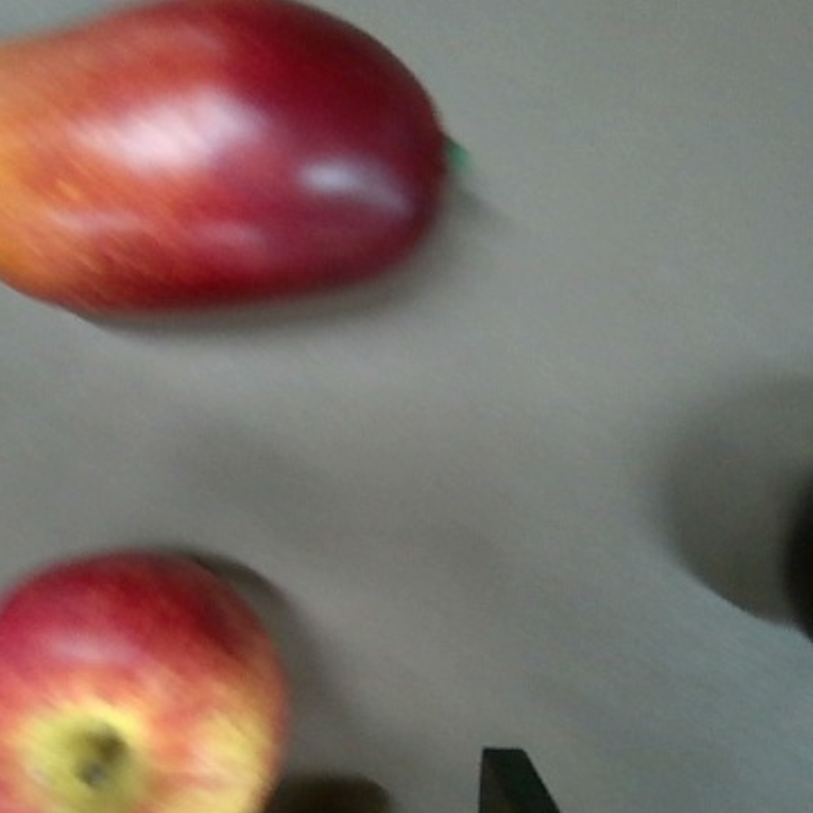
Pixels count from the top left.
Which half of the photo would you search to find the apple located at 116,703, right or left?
left

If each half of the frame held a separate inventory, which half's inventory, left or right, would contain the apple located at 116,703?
left

